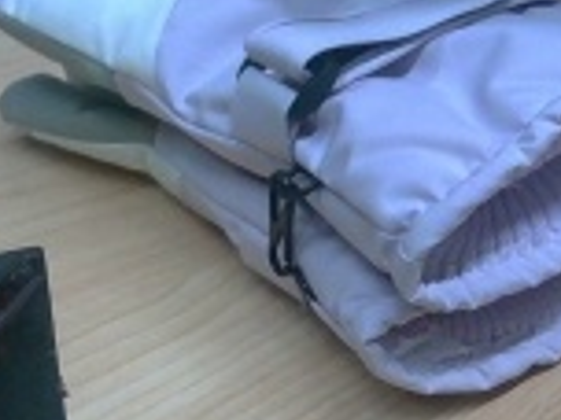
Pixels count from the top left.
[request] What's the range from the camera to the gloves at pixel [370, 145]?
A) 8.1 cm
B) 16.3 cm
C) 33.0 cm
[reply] B
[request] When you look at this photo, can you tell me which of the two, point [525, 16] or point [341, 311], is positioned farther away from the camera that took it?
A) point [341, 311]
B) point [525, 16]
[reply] B
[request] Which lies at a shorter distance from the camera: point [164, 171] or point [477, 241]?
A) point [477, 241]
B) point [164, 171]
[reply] A
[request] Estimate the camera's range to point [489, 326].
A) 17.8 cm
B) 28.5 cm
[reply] A
